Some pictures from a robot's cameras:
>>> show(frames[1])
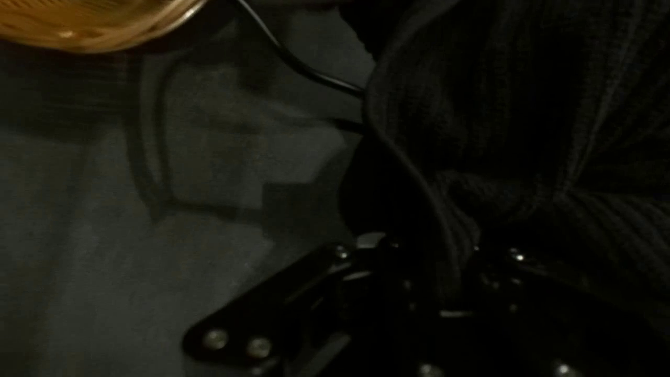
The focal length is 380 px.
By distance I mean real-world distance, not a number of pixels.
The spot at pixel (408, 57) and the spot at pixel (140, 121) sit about 15.8 centimeters from each other.
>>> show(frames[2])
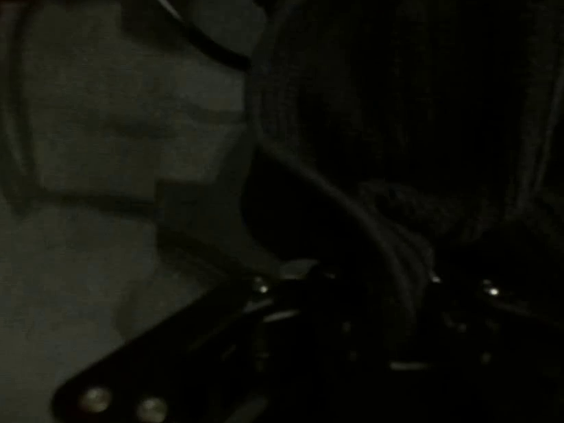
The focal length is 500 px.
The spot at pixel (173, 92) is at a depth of 18.8 centimeters.
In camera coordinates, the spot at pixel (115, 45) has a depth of 18.9 centimeters.
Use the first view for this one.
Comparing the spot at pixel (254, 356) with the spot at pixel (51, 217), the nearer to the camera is the spot at pixel (254, 356).
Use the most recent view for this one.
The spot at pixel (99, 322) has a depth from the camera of 20.3 centimeters.
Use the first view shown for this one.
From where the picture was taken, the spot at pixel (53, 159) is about 22.6 centimeters away.
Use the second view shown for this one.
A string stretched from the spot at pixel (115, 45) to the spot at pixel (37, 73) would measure 3.5 centimeters.
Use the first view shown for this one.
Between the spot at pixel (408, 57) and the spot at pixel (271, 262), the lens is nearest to the spot at pixel (408, 57).
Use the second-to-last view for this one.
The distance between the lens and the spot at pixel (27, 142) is 22.9 centimeters.
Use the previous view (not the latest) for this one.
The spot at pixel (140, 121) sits 21.6 centimeters from the camera.
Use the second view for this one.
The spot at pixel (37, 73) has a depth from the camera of 19.5 centimeters.
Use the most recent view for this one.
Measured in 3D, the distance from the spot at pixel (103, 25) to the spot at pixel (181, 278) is 10.3 centimeters.
